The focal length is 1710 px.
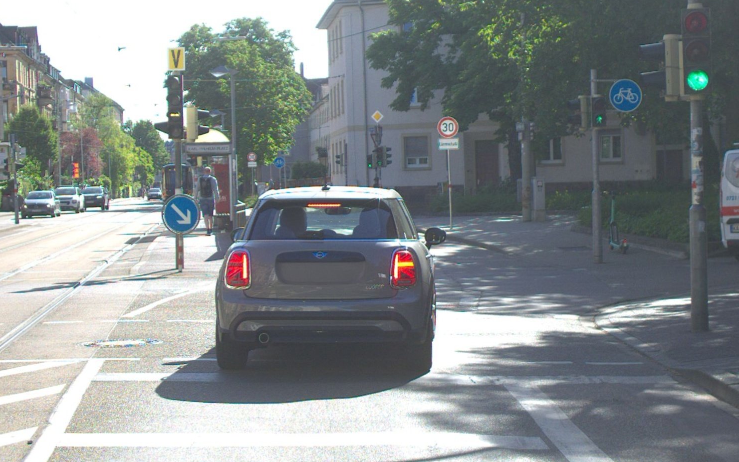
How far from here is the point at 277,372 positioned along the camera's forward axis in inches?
523

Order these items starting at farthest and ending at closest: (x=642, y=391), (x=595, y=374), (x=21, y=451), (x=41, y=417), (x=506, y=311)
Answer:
(x=506, y=311) → (x=595, y=374) → (x=642, y=391) → (x=41, y=417) → (x=21, y=451)

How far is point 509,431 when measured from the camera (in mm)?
10548

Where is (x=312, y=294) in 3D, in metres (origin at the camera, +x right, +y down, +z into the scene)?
(-0.42, 0.47, 12.68)

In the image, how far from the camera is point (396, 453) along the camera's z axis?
9.57 metres

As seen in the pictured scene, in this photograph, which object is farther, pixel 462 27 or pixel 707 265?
pixel 462 27

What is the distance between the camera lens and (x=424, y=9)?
251ft

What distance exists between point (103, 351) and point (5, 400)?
3332 mm

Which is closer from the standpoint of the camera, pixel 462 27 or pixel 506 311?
pixel 506 311

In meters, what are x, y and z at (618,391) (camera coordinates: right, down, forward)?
(1.81, 1.16, 12.46)

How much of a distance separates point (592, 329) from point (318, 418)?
7005mm

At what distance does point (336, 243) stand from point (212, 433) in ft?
8.85

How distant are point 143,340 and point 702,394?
578cm

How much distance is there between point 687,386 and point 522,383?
1.23 meters

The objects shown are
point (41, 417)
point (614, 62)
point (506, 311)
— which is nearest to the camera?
point (41, 417)

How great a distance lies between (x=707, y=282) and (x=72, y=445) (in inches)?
614

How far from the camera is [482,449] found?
9772 millimetres

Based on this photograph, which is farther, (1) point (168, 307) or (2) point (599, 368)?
(1) point (168, 307)

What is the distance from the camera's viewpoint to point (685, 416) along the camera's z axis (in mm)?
11118

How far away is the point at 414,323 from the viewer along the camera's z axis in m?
12.6

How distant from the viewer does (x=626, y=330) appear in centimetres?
1729

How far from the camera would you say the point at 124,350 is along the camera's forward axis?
14.9m

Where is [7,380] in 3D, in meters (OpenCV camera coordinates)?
(-2.74, 1.12, 12.92)
